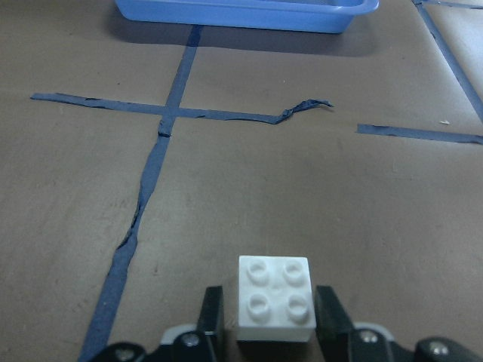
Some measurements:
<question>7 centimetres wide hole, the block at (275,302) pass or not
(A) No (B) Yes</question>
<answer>(B)</answer>
